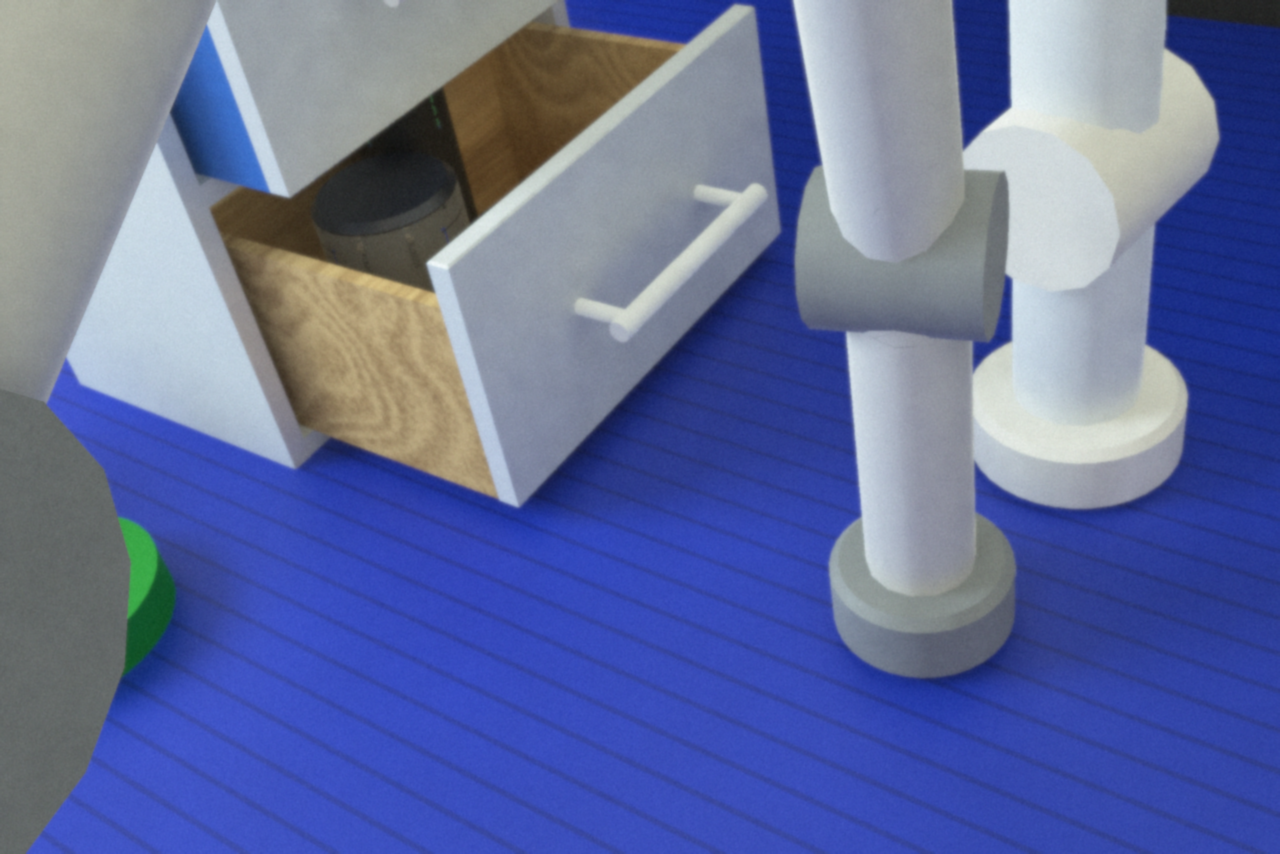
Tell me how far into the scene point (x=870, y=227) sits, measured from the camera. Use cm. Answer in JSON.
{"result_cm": 45.4}

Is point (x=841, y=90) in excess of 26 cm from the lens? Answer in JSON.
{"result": true}

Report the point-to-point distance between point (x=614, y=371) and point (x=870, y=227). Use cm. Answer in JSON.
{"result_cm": 27.9}

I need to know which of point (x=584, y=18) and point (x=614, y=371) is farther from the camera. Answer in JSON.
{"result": "point (x=584, y=18)"}

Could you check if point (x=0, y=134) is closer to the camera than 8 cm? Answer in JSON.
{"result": false}

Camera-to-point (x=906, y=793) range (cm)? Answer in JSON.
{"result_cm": 54.2}

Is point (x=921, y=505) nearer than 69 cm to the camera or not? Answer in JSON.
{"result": true}

